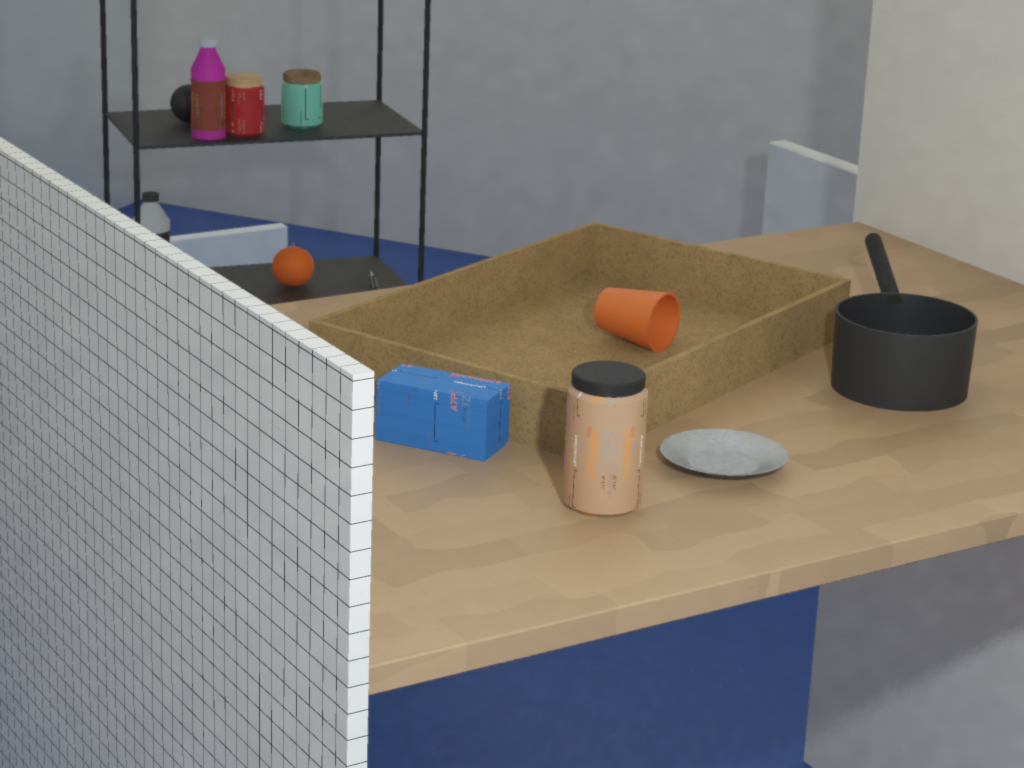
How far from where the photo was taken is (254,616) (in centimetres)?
213.1

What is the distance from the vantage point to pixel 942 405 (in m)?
2.68

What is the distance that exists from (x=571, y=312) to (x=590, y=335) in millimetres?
96

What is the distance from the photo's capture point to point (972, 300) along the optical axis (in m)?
3.10

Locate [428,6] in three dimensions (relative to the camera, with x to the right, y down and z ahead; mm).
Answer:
(-145, -657, 3935)

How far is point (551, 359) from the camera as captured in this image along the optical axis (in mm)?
2791

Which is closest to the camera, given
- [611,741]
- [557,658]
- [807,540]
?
[807,540]

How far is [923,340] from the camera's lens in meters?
2.64

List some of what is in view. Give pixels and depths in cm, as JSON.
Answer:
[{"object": "pot", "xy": [901, 358], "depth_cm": 264.9}, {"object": "jar", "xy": [605, 438], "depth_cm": 229.8}]

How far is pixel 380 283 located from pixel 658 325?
1.39 m

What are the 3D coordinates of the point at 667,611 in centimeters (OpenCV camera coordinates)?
(14.9, 21.8, 216.5)

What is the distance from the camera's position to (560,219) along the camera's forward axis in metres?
6.42

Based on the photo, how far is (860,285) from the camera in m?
3.15

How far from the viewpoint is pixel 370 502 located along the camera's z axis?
1.93 m

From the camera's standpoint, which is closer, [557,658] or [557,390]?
[557,390]

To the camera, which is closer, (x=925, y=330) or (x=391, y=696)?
(x=925, y=330)

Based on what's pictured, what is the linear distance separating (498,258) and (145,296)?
0.78 metres

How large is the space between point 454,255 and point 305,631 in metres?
4.54
